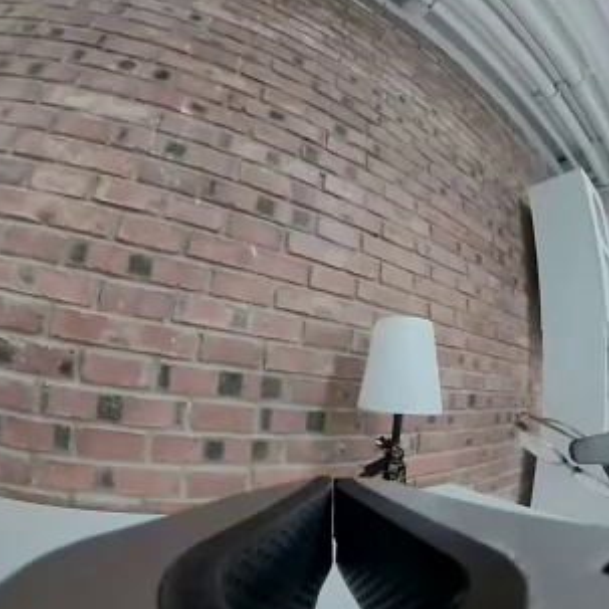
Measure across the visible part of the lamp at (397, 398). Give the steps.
Actual size: about 14.9 cm
Edges: (358, 398), (441, 398)
Size in pixels = 441 - 358 = 83 px
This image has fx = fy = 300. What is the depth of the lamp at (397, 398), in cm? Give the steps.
Depth = focal length * actual size / size in pixels = 300 * 14.9 / 83 = 53.9 cm
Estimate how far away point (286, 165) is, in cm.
60.1
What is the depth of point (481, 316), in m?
0.923
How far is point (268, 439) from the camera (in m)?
0.536
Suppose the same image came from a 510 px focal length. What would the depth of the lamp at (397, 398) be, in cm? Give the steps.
Depth = focal length * actual size / size in pixels = 510 * 14.9 / 83 = 91.6 cm
